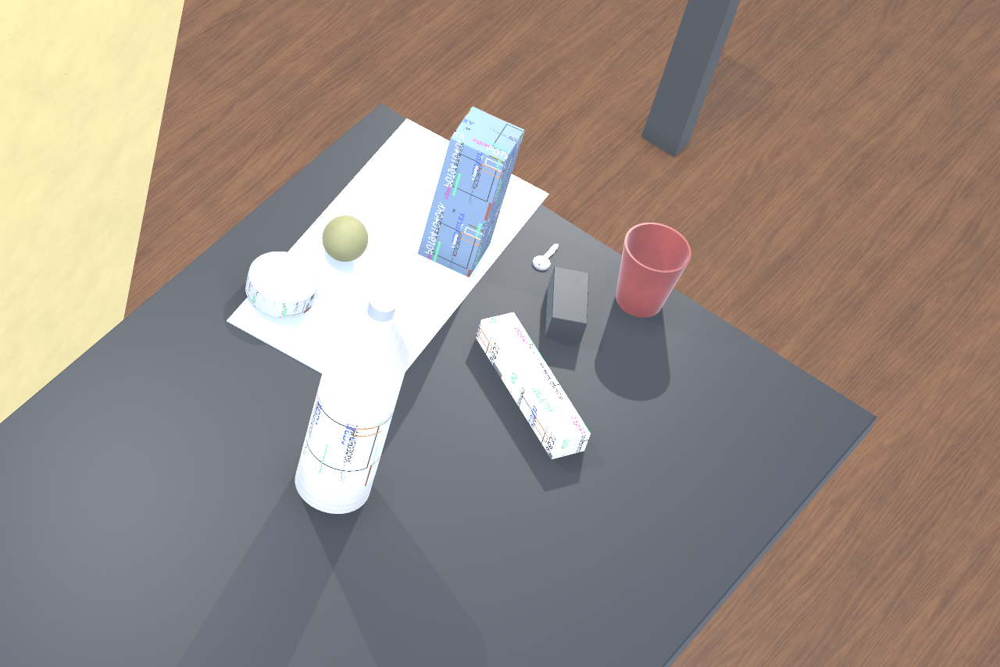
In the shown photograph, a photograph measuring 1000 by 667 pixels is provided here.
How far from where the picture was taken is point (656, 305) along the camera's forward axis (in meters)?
3.86

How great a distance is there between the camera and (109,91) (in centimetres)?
411.5

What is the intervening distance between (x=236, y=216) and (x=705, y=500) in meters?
1.52

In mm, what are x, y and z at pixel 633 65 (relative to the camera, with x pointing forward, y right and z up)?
(5466, 235, 470)

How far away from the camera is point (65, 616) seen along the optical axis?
337.2 centimetres

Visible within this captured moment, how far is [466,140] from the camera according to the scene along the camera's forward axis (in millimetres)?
3718

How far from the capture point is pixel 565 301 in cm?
381.1

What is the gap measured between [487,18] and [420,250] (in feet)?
5.50

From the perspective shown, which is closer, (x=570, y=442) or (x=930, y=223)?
(x=570, y=442)

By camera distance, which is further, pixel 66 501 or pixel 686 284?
pixel 686 284

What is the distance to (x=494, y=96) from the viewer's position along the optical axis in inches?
209.95

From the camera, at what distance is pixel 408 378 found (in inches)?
146.37

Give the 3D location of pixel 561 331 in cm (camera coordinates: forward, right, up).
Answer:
(380.4, 7.5, 0.2)

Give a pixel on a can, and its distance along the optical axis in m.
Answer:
(281, 284), 3.726 m

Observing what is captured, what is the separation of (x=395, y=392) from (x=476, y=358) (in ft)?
1.14

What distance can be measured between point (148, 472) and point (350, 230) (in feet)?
1.44

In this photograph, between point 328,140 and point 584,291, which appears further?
point 328,140

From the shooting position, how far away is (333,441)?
136.45 inches

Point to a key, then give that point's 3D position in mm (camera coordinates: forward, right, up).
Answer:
(544, 260), at (3898, 55, 92)
